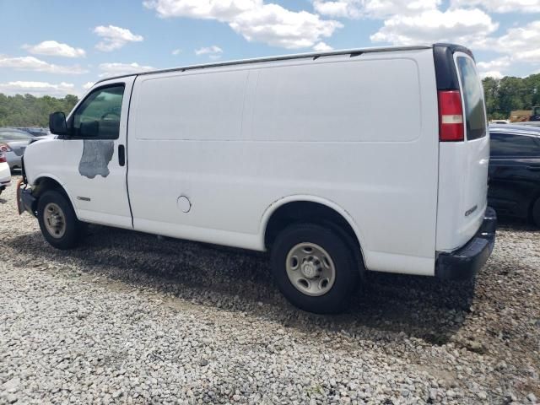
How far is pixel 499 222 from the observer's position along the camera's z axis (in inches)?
267

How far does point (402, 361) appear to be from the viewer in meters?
3.04

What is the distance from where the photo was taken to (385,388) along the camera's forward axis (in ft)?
8.96

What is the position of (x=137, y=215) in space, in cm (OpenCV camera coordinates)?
(-147, 14, 469)

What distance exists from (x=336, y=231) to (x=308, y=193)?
398 millimetres

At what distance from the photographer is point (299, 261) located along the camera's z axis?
3.74 meters

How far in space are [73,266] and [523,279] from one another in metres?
5.01

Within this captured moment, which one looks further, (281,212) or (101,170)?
(101,170)

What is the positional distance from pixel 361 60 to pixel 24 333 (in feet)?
11.6

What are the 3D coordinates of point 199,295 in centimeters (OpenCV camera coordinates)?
(-70, 93, 423)

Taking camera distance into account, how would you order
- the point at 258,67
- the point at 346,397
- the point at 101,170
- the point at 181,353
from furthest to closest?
the point at 101,170 → the point at 258,67 → the point at 181,353 → the point at 346,397

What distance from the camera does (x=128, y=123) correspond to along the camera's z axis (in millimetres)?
4574

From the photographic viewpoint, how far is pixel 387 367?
297cm

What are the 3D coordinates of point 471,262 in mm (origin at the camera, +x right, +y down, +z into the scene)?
(1480, 444, 3113)

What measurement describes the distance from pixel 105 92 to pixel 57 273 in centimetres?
217

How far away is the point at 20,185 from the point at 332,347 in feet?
16.6

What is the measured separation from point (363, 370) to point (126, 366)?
168 cm

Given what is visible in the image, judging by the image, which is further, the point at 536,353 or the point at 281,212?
the point at 281,212

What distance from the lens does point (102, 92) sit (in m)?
4.96

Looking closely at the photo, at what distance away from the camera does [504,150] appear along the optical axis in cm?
656

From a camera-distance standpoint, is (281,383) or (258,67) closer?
(281,383)

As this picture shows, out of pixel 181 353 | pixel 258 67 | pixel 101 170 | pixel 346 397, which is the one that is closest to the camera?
pixel 346 397

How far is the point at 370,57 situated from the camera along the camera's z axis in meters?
3.24
